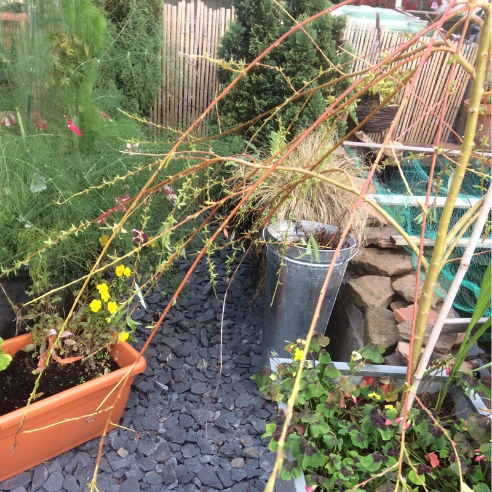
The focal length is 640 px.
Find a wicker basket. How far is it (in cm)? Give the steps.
Pixel: (377, 118)
Edge pixels: (357, 117), (395, 115)
Apparent size = sqrt((395 - 357)^2 + (117 - 115)^2) = 38 px
Physical size: about 17.3 cm
Distance = focal length * physical size / apparent size = 640 * 17.3 / 38 = 291.4 cm
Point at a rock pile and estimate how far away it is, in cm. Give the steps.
Pixel: (385, 305)
Edge pixels: (362, 249), (405, 363)
Apparent size = sqrt((405 - 362)^2 + (363 - 249)^2) = 122 px
Physical size: about 35.4 cm
Distance = focal length * physical size / apparent size = 640 * 35.4 / 122 = 185.7 cm
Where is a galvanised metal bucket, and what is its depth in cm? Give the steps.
Pixel: (297, 285)
Edge pixels: (267, 365), (312, 222)
Apparent size = sqrt((312 - 267)^2 + (365 - 222)^2) = 150 px
Physical size: about 40.6 cm
Distance = focal length * physical size / apparent size = 640 * 40.6 / 150 = 173.2 cm
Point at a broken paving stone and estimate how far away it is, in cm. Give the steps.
Pixel: (381, 262)
Edge pixels: (350, 263), (411, 262)
Apparent size = sqrt((411 - 350)^2 + (263 - 262)^2) = 61 px
Physical size: about 19.6 cm
Distance = focal length * physical size / apparent size = 640 * 19.6 / 61 = 205.6 cm
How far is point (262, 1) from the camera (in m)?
2.395
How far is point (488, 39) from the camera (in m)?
1.178
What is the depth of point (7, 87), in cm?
176.0
